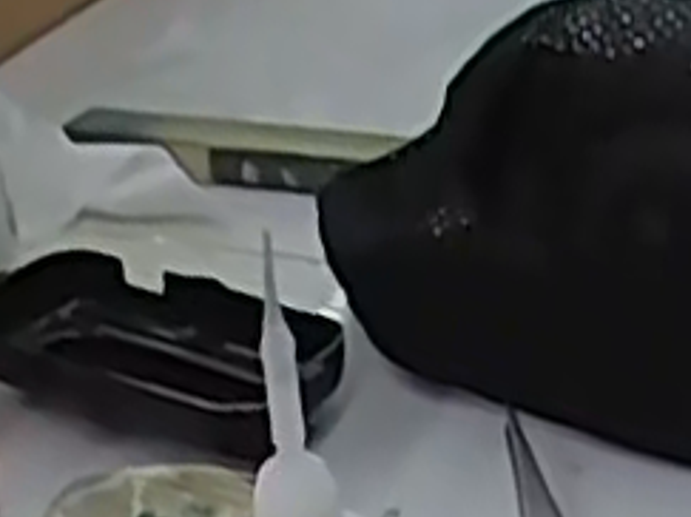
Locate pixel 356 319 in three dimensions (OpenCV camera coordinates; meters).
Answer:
(0.003, 0.017, 0.501)

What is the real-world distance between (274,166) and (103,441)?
0.503ft

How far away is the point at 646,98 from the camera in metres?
0.468

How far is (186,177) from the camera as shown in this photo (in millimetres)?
602

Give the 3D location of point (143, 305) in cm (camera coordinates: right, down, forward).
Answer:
(-5.8, 1.4, 51.7)

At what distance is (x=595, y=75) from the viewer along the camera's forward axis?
481 mm

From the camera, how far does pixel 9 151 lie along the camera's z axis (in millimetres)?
635

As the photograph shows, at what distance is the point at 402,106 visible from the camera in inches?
39.37

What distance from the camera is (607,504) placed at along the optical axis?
43.6 cm

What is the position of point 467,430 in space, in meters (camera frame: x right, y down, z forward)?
(0.033, 0.047, 0.477)

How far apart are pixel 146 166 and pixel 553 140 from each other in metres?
0.186

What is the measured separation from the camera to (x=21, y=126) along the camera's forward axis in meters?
0.647

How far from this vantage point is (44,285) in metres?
0.536

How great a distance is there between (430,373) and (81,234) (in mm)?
165

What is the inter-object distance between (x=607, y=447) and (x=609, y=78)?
0.102 metres

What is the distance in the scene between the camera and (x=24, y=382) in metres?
0.496

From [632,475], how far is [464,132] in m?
0.102
